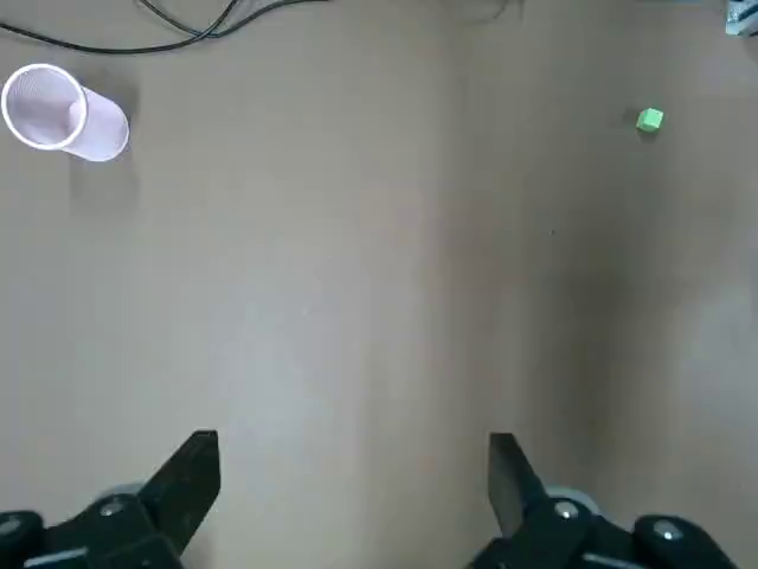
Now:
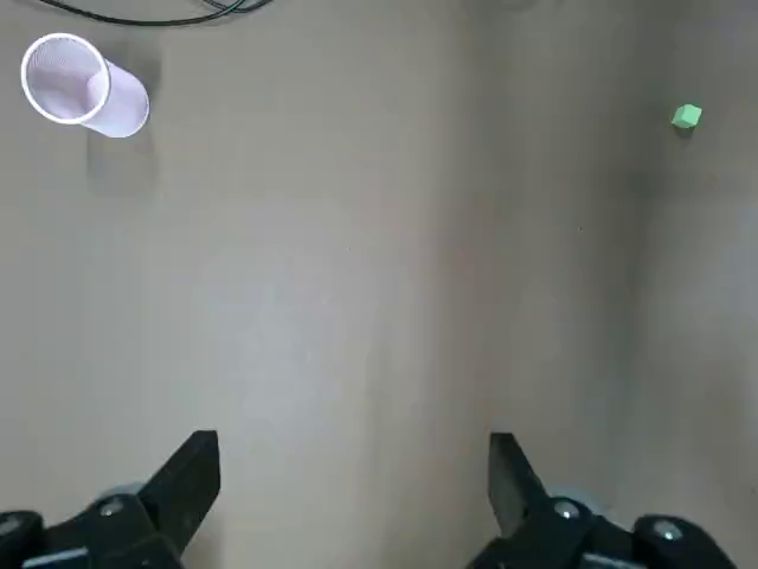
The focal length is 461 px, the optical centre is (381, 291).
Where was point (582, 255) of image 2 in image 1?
[555, 258]
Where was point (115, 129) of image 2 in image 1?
[96, 153]
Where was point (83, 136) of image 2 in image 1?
[65, 161]
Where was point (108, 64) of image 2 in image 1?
[85, 91]
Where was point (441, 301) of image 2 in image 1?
[419, 309]
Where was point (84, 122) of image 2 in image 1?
[64, 147]
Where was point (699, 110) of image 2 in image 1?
[660, 114]
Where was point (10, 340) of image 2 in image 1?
out of view
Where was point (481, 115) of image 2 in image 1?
[450, 126]
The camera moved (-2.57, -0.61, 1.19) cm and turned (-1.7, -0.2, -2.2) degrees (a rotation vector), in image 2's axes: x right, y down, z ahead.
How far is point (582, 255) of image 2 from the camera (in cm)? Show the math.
Match in image 1: (555, 258)
Lens distortion: small
Without the rotation = (555, 258) rotated by (1.7, 0.2, 2.2) degrees = (559, 251)
Parallax in x = 559 - 582 = -23 px
Pixels from centre = 559 - 381 = 178 px
Depth = (focal length × move right - pixels from centre × move ahead) / parallax = (461 × (-2.57) - 178 × 1.19) / (-23) = (-1184.77 - 211.82) / (-23) = -1396.59 / (-23) = 60.7 cm
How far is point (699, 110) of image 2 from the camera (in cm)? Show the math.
Match in image 1: (660, 114)
Lens distortion: small
Without the rotation = (660, 114) rotated by (1.7, 0.2, 2.2) degrees = (672, 109)
Parallax in x = 672 - 699 = -27 px
Pixels from centre = 672 - 381 = 291 px
Depth = (focal length × move right - pixels from centre × move ahead) / parallax = (461 × (-2.57) - 291 × 1.19) / (-27) = (-1184.77 - 346.29) / (-27) = -1531.06 / (-27) = 56.7 cm
